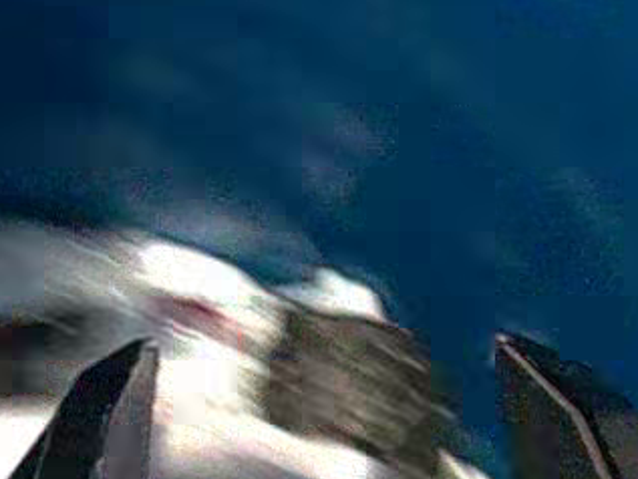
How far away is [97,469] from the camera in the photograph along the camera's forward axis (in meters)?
0.079

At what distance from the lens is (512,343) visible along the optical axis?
0.111 metres

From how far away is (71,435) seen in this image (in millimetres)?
84

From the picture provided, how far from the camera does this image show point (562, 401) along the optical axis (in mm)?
93
